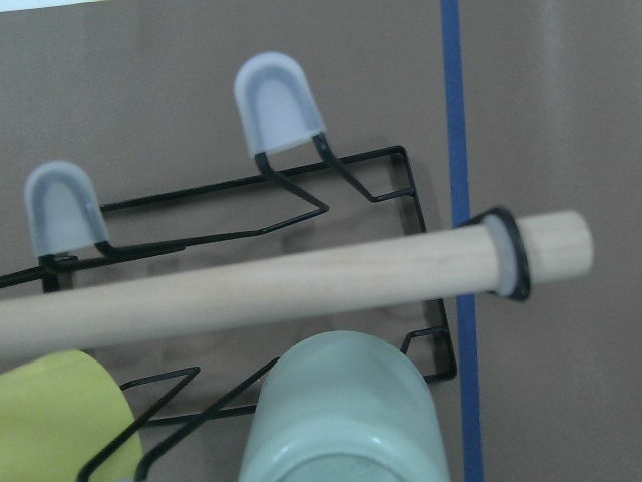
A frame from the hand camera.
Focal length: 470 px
(1) From where this photo was taken, how far away is the surface at (x=93, y=68)?
Solution: 0.296 m
(2) Say how far the surface at (x=93, y=68) is from the surface at (x=497, y=221).
Solution: 0.292 m
(3) Tell me the distance between the surface at (x=534, y=32) and the surface at (x=22, y=279).
Solution: 0.342 m
(4) What depth does the camera see the surface at (x=497, y=221) at?
Solution: 0.094 m
(5) What's the camera's distance to the surface at (x=489, y=203)?
Solution: 0.265 m
(6) Estimate how far from the lens the surface at (x=585, y=448) is.
Solution: 0.254 m
(7) depth from camera for the surface at (x=534, y=32)
Solution: 0.265 m
